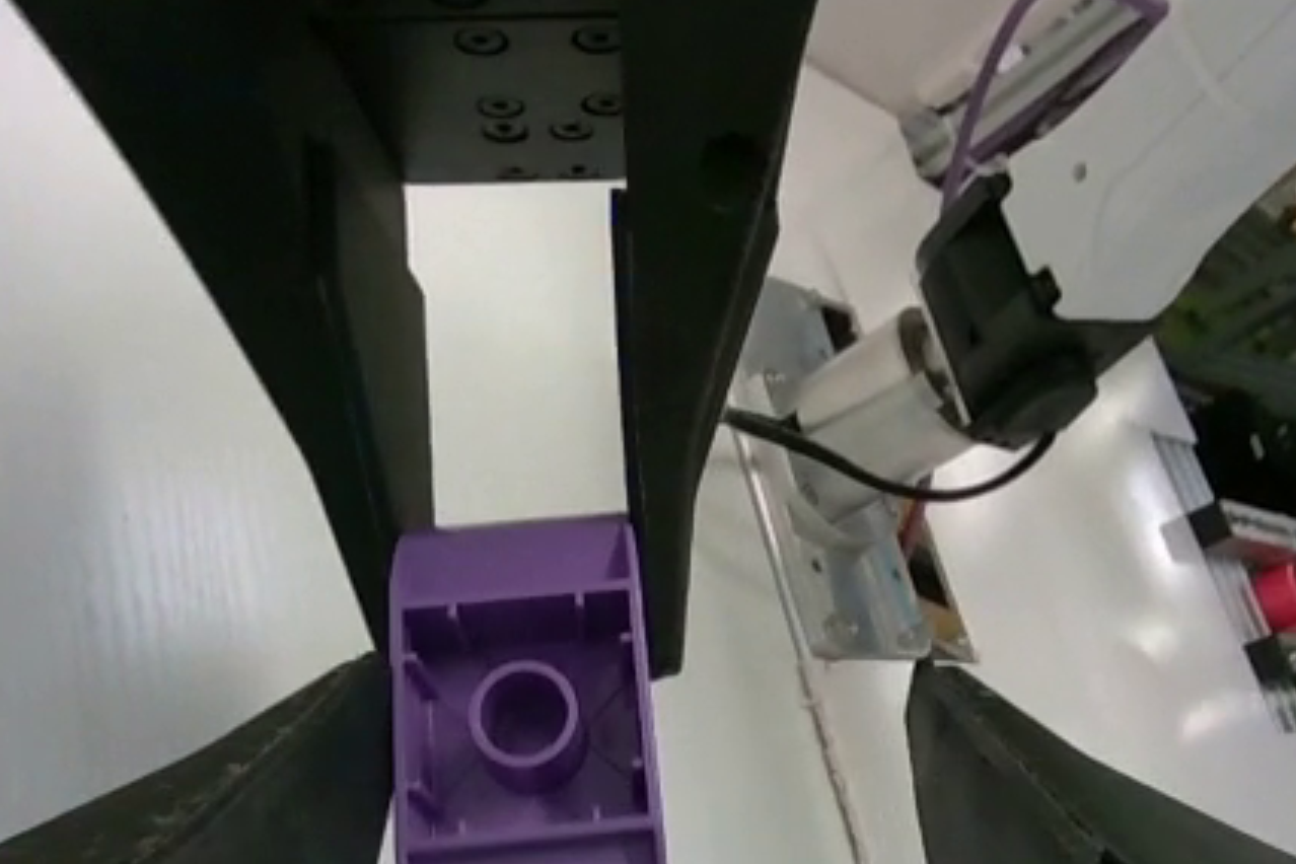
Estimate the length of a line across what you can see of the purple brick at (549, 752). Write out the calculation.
Real size ~ 3.2 cm
Edges: (398, 766), (652, 744)
Size in pixels = sqrt((652 - 398)**2 + (766 - 744)**2) = 255 px
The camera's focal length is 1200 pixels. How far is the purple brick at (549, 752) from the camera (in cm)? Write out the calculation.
Distance from the camera = focal length * real size / size in pixels = 1200 * 3.2 / 255 = 15.1 cm
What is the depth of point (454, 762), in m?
0.155
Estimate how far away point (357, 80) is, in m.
0.161
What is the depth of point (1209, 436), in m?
3.061
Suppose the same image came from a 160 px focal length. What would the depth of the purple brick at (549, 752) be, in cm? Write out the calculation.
Distance from the camera = focal length * real size / size in pixels = 160 * 3.2 / 255 = 2.0 cm
